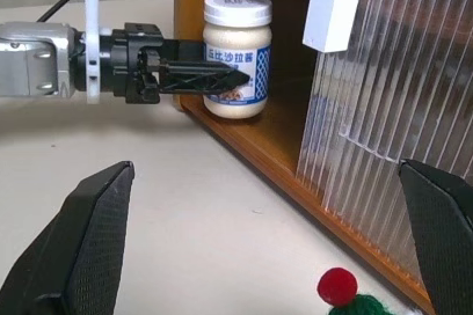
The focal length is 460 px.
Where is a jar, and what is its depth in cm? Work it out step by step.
Pixel: (238, 35)
Opposite edges: (205, 56), (269, 56)
Apparent size = 269 - 205 = 64 px
Real size ~ 5.0 cm
Depth = focal length * real size / apparent size = 460 * 5.0 / 64 = 35.9 cm
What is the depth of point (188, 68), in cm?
34.1
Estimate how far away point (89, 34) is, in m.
0.321
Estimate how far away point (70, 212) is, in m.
0.082
